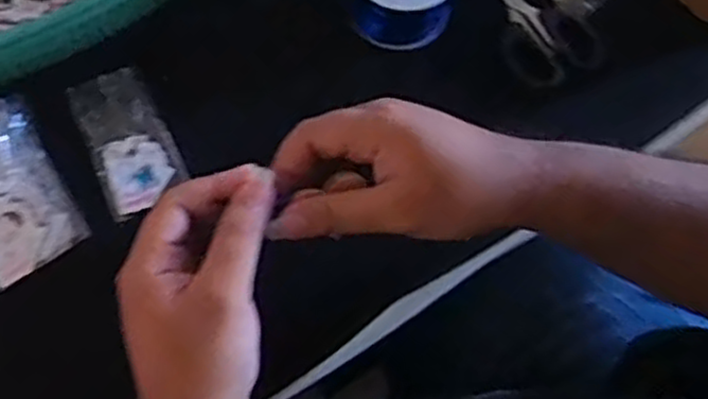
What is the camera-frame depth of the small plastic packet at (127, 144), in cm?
50.7
